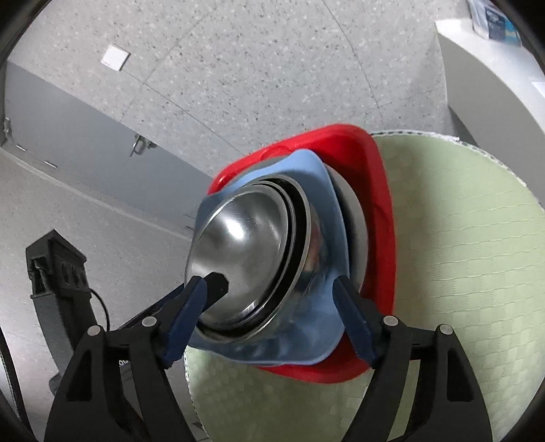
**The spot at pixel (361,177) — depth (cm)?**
about 15.6 centimetres

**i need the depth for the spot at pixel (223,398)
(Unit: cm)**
about 23.9 centimetres

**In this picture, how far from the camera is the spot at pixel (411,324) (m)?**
about 0.150 metres

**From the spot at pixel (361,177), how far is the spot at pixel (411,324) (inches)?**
about 5.7 inches

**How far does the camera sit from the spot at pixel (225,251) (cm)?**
about 17.6 centimetres

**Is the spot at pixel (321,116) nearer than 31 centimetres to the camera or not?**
nope

